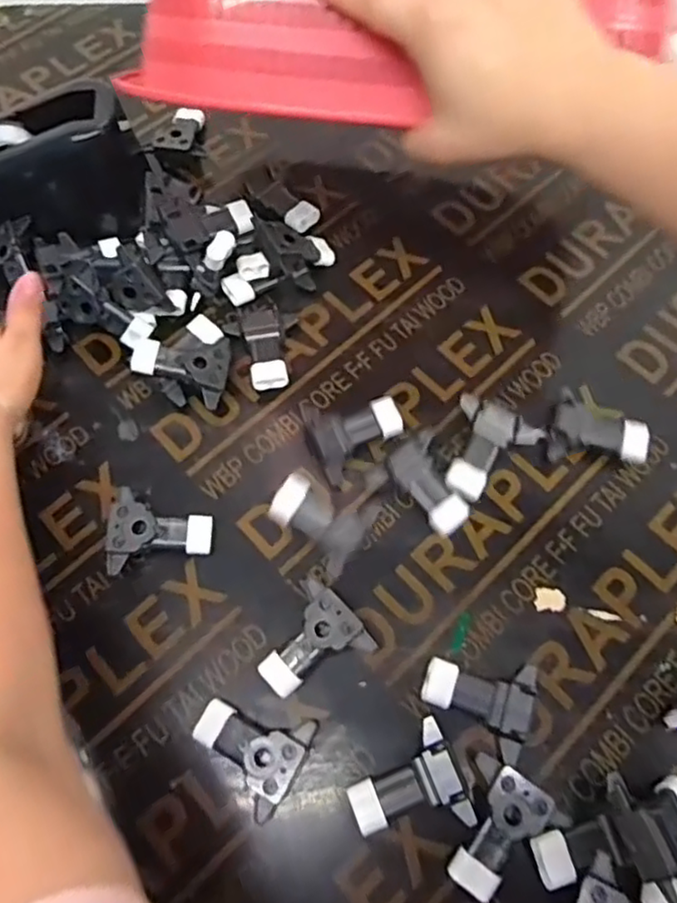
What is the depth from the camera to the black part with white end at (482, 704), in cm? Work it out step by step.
Edges: (420, 695), (536, 695)
Physical span across the line of sight ≈ 7.0 cm
Span in the image = 536 - 420 = 116 px
Focal length ≈ 650 px
Distance from the camera = focal length · physical span / span in the image = 650 · 7.0 / 116 = 39.2 cm
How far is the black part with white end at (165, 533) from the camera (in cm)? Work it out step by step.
Edges: (105, 532), (213, 532)
Physical span across the line of sight ≈ 7.1 cm
Span in the image = 213 - 105 = 108 px
Distance from the camera = focal length · physical span / span in the image = 650 · 7.1 / 108 = 42.7 cm
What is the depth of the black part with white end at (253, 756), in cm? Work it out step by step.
Edges: (313, 720), (260, 825)
Physical span across the line of sight ≈ 6.9 cm
Span in the image = √((313 - 260)² + (825 - 720)²) = 118 px
Distance from the camera = focal length · physical span / span in the image = 650 · 6.9 / 118 = 38.0 cm
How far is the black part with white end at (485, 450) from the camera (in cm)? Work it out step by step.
Edges: (508, 408), (456, 492)
Physical span across the line of sight ≈ 6.9 cm
Span in the image = √((508 - 456)² + (492 - 408)²) = 99 px
Distance from the camera = focal length · physical span / span in the image = 650 · 6.9 / 99 = 45.3 cm
